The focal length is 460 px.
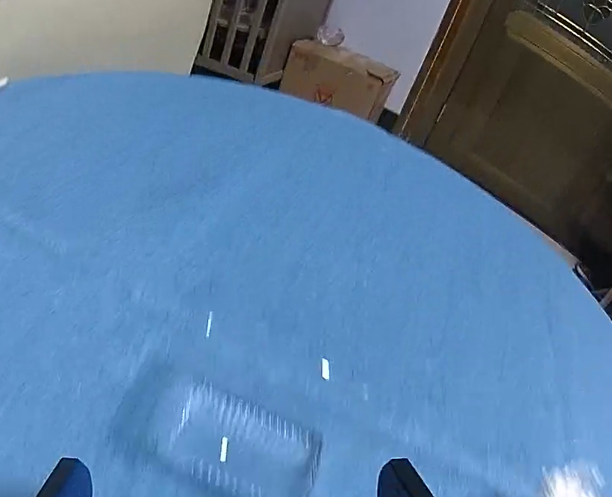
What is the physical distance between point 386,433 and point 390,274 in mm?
136

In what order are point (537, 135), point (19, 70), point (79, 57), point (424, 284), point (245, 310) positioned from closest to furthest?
point (245, 310)
point (424, 284)
point (19, 70)
point (79, 57)
point (537, 135)

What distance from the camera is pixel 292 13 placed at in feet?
6.00

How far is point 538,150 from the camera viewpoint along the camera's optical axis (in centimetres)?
228.4

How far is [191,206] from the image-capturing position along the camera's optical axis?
1.028 ft

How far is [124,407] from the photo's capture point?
181 mm

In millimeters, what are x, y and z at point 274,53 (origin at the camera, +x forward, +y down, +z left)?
(1925, -880, 109)

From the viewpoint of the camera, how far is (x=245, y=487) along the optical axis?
173 mm

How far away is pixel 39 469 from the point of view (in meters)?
0.14

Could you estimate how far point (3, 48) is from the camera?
1.283 ft

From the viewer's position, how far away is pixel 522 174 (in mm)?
2387

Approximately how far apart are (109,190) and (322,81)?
6.205 ft

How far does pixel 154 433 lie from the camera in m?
0.18

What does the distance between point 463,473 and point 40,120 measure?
1.383 ft

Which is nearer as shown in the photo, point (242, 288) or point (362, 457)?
point (362, 457)

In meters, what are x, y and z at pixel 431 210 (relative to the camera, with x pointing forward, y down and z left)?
(0.449, -0.041, -0.126)

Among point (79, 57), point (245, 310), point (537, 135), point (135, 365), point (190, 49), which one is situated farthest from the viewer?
point (537, 135)

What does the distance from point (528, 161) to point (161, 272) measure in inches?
99.70

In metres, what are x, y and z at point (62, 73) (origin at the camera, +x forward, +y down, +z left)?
(0.492, -0.237, 0.289)

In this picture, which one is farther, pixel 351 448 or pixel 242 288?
pixel 242 288

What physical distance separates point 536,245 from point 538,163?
213.7 cm

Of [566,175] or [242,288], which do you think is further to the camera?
[566,175]

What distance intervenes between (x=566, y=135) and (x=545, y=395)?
2.38 metres
